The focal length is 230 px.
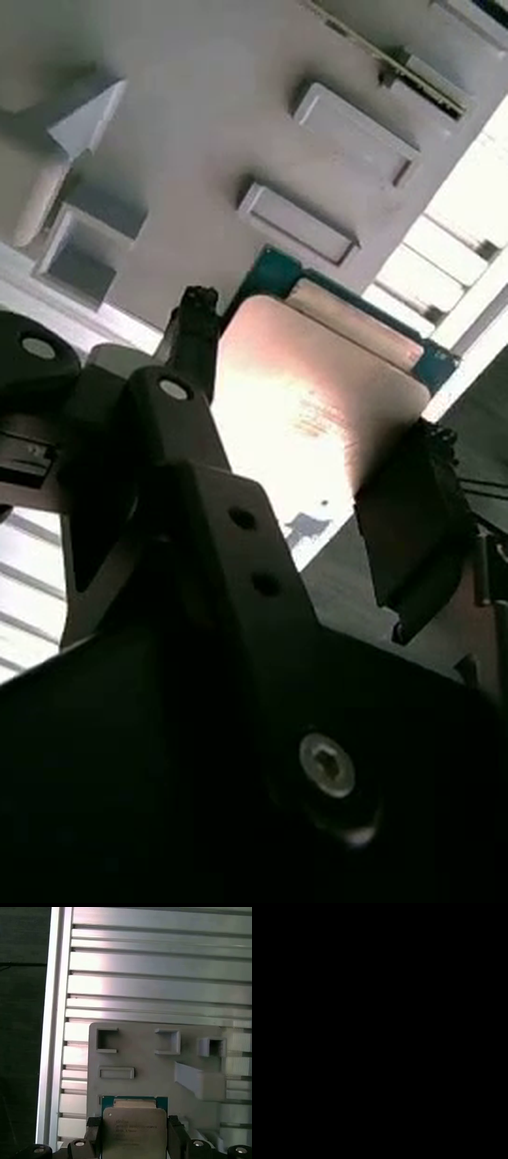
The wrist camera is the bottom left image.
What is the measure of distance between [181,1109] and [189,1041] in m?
0.11

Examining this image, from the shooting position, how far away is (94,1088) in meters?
0.37

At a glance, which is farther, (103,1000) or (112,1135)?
(103,1000)

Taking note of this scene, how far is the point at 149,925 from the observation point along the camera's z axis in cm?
38.9

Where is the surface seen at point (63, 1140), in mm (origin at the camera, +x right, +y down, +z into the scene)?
(-105, 181, 373)

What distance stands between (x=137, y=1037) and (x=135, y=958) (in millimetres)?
134

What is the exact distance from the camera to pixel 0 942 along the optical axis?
4.112ft

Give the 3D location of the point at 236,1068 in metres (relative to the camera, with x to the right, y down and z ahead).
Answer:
(0.184, 0.060, 0.380)

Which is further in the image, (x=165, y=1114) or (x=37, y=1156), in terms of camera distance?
(x=165, y=1114)

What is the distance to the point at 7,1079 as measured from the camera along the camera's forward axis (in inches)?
47.22

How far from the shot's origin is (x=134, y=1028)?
37.4 cm

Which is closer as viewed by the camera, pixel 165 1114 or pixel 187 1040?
pixel 165 1114

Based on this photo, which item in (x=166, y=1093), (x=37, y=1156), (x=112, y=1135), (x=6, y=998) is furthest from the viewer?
(x=6, y=998)

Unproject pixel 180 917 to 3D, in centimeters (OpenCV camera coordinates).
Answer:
(9.2, -19.7, 39.0)

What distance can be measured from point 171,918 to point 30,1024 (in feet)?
3.38

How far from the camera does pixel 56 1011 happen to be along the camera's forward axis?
386mm

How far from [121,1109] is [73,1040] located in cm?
24.8

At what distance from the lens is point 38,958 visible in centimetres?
124.5

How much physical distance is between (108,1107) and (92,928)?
13.04 inches

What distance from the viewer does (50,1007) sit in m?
0.38

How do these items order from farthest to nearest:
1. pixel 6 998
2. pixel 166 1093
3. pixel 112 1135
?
pixel 6 998, pixel 166 1093, pixel 112 1135

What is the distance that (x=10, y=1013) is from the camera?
1224 millimetres

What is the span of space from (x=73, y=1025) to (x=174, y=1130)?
0.28m
